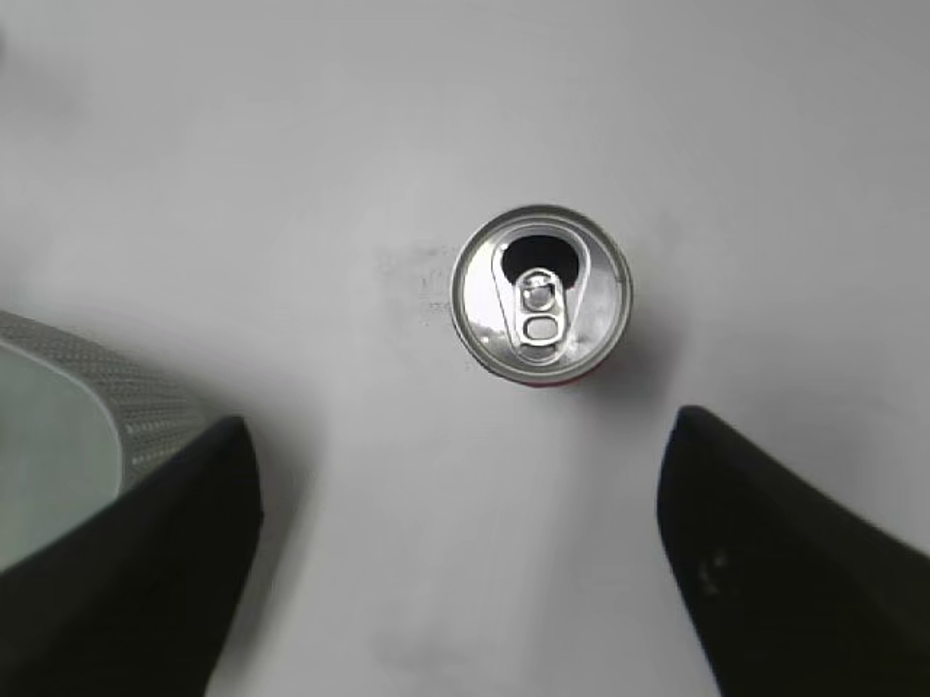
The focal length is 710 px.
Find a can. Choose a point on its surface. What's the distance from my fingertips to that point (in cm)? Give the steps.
Where the fingertips would meet: pixel (461, 471), depth ≈ 12.1 cm
Can: pixel (541, 276), depth ≈ 21.6 cm
Ahead = object depth − fingertip depth = 21.6 − 12.1 = 9.5 cm
Right of the fingertips ≈ 2.3 cm
Down from the fingertips ≈ -3.9 cm
Total distance = √(ahead² + right² + down²) = √(9.5² + 2.3² + (-3.9)²) = 10.5 cm
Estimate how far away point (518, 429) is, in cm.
34.8
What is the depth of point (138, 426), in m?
0.286
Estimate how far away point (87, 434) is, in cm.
37.6
